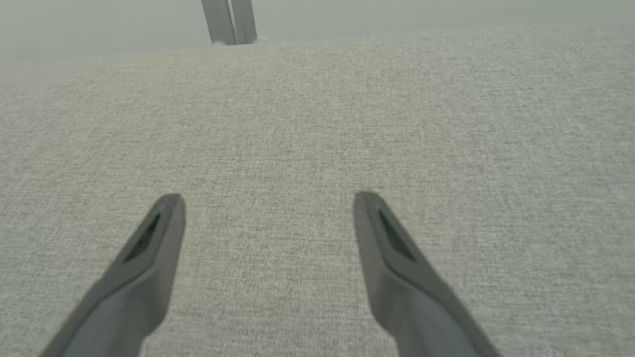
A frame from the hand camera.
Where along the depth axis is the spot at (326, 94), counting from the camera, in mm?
274 mm
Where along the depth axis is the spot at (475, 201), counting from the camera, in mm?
199 mm
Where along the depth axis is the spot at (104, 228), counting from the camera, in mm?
194 mm
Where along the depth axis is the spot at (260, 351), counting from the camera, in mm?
152 mm
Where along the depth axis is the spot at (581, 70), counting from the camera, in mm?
281 mm
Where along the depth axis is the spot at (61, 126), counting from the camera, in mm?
266 mm
